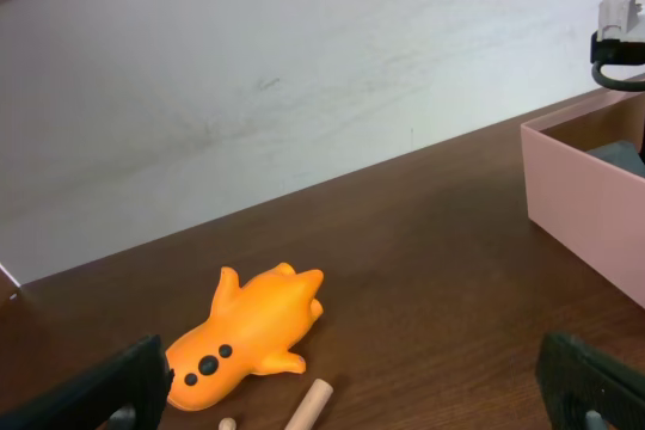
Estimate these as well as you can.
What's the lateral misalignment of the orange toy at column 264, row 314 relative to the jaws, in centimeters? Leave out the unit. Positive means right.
-7.3

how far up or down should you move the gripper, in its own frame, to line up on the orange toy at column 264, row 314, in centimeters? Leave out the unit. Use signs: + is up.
-13.5

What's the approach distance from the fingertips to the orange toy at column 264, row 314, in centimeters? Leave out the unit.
17.2

